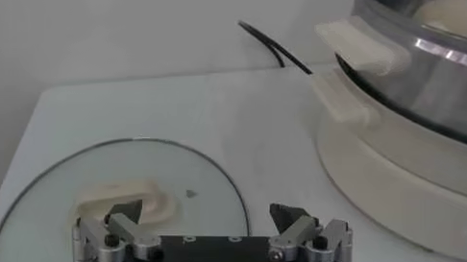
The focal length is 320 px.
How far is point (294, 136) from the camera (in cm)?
46.7
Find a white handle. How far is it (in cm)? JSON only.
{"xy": [368, 51], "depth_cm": 26.1}
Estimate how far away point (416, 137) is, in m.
0.274
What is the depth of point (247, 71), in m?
0.607
